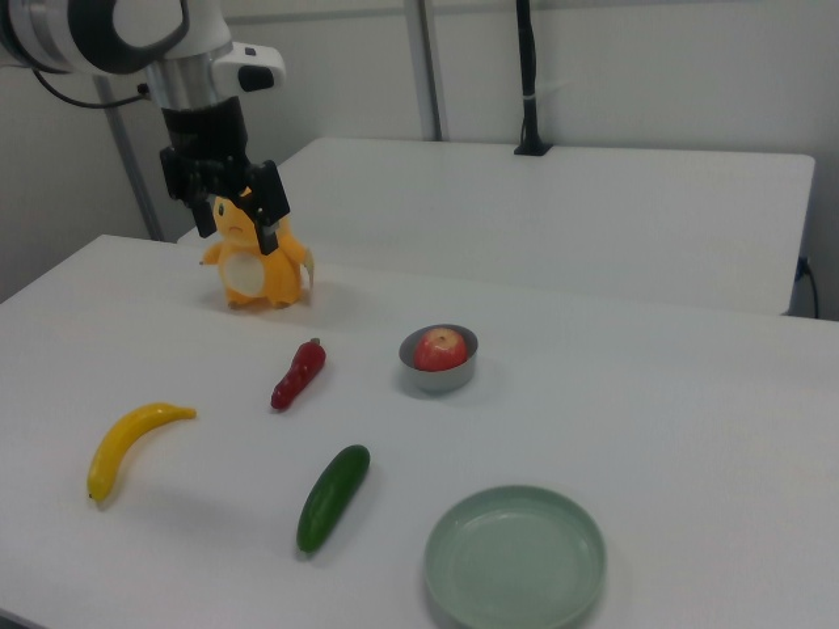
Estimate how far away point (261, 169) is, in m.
0.789
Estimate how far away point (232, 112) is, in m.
0.779
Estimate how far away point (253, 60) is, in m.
0.751
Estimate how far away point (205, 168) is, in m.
0.824
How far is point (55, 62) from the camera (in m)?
0.662
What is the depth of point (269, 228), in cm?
83.5
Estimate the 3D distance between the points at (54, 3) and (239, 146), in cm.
21.8
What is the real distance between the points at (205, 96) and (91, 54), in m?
0.127
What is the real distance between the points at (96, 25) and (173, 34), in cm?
6.9
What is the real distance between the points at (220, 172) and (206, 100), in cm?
8.7
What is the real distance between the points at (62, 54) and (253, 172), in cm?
20.1
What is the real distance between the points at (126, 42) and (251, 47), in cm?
16.6
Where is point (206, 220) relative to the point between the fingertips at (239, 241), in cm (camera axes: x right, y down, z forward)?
-3.9, -2.4, 1.0
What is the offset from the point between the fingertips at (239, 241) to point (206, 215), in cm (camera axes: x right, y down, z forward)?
-3.8, -3.0, 0.8
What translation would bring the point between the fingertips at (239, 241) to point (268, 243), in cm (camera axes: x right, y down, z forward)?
3.9, 0.5, -3.8
